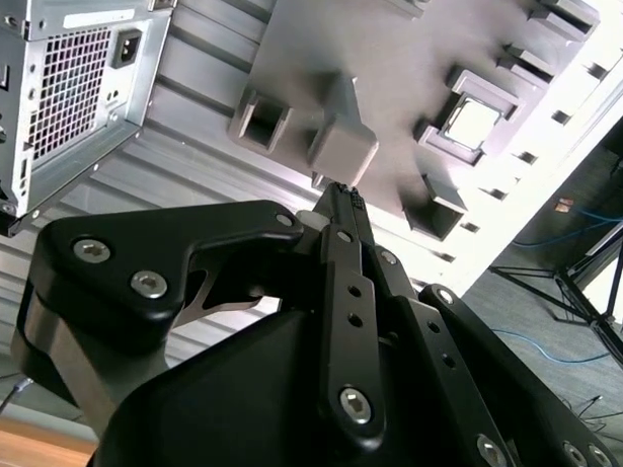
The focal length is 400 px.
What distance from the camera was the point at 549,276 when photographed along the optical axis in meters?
1.334

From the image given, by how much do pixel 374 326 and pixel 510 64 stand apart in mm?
279

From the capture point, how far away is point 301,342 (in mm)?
81

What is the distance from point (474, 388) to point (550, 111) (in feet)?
1.074

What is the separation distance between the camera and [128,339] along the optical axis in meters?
0.070

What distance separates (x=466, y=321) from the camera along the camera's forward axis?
0.110 meters

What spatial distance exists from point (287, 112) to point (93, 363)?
0.269m

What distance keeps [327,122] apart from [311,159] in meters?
0.020

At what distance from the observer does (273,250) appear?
11.2cm

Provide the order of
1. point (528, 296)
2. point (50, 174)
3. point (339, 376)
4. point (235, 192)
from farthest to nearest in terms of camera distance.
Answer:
point (528, 296) > point (235, 192) > point (50, 174) > point (339, 376)

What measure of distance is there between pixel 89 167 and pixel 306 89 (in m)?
0.169

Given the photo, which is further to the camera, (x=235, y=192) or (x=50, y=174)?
(x=235, y=192)

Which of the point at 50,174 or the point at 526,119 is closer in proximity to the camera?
the point at 50,174

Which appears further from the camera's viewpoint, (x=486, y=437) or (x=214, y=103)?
(x=214, y=103)

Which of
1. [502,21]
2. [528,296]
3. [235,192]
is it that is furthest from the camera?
[528,296]

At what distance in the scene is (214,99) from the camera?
0.333 m

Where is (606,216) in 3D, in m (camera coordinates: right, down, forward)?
(0.966, -0.056, 1.301)

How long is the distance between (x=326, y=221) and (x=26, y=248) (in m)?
0.412

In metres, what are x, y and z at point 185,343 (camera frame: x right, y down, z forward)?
(-0.153, 0.135, 0.486)

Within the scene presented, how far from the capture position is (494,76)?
0.309 m

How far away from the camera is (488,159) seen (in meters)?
0.345

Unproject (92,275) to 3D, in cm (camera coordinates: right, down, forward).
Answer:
(-3.8, 0.7, 6.9)

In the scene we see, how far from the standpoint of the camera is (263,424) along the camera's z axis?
61mm
